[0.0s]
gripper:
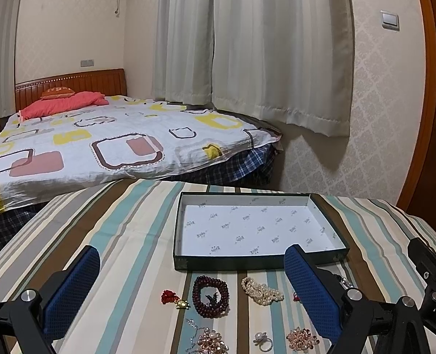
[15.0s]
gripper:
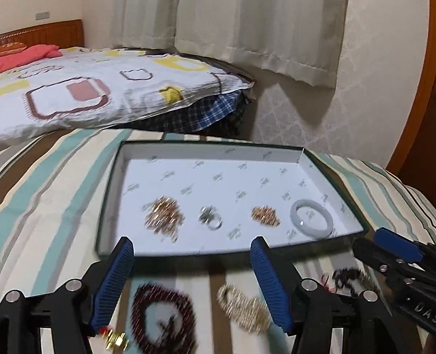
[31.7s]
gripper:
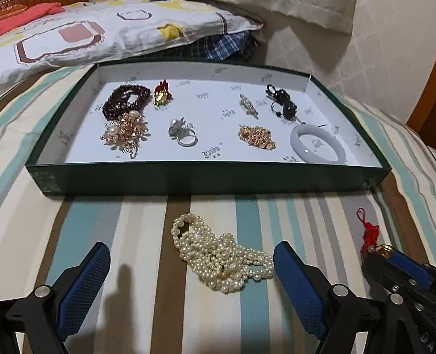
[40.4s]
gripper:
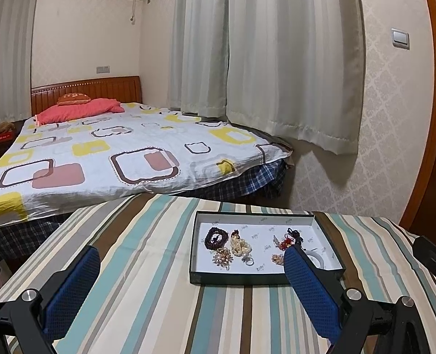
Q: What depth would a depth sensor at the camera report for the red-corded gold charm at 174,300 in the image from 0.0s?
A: 0.279 meters.
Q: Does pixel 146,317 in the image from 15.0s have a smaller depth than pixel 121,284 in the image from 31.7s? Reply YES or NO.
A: NO.
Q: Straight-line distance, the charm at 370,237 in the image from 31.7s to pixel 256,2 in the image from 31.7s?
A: 0.910 meters.
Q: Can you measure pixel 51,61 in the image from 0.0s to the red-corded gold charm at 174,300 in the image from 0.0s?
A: 2.725 meters.
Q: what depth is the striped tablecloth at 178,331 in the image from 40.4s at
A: 0.284 meters.
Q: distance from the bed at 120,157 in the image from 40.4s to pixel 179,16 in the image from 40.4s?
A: 1.438 meters.
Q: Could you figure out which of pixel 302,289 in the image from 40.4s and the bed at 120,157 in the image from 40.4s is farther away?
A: The bed at 120,157 in the image from 40.4s.
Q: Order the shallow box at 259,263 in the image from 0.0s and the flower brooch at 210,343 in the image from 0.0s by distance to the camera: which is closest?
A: The flower brooch.
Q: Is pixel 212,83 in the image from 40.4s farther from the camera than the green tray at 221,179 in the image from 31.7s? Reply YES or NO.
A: YES.
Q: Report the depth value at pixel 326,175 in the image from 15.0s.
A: 0.350 meters.
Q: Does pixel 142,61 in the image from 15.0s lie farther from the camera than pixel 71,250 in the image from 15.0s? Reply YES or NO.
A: YES.
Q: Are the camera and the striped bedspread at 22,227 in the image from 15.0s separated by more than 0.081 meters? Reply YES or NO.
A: YES.
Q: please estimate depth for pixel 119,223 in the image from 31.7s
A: 0.138 meters.
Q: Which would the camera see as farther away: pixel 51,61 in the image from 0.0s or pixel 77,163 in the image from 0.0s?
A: Pixel 51,61 in the image from 0.0s.
